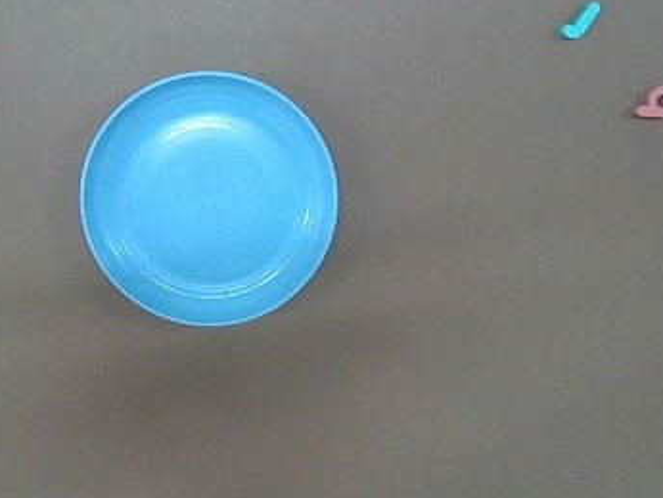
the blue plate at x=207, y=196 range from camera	58.7 cm
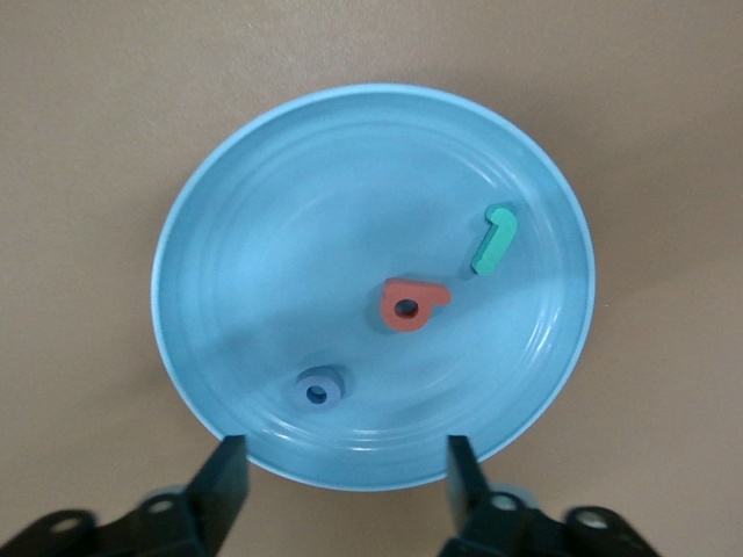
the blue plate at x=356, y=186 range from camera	19.9 cm
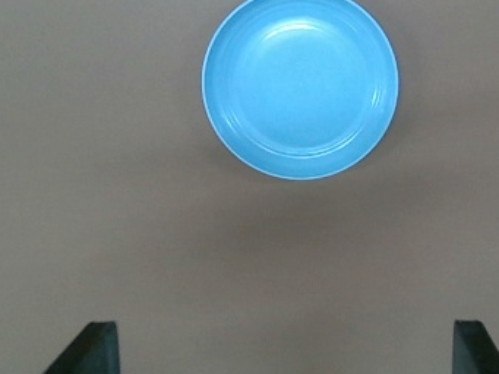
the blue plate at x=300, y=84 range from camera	58.9 cm
